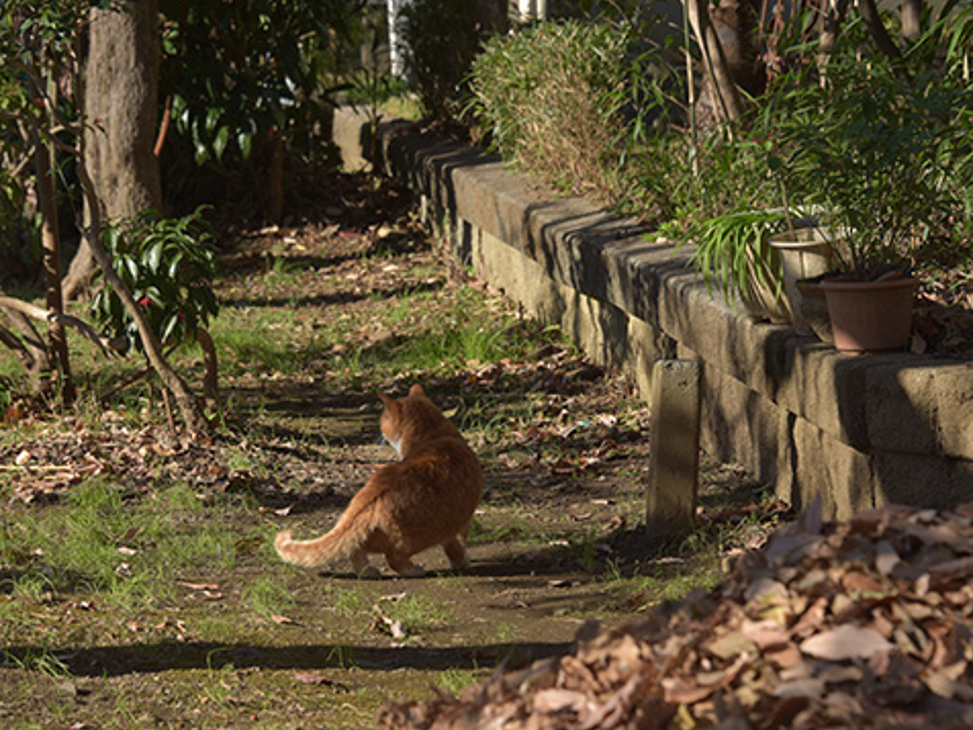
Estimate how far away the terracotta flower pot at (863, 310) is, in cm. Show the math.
Endpoints: (820, 286), (916, 286)
Actual size ≈ 30.7 cm
Size in the image = 916 − 820 = 96 px
Focal length ≈ 2970 px
Distance from the camera = focal length × actual size ÷ size in the image = 2970 × 30.7 ÷ 96 = 949.8 cm
